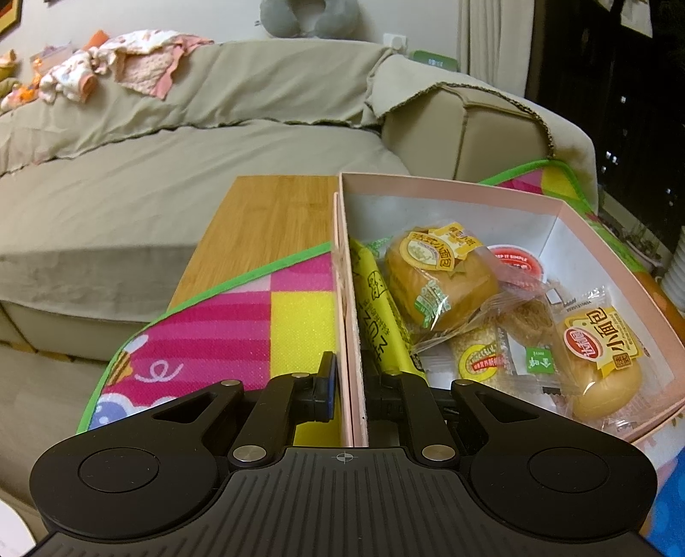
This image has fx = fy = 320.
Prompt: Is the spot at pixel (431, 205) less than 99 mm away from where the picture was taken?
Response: no

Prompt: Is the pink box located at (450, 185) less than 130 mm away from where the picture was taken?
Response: no

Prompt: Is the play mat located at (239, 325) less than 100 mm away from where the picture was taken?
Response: no

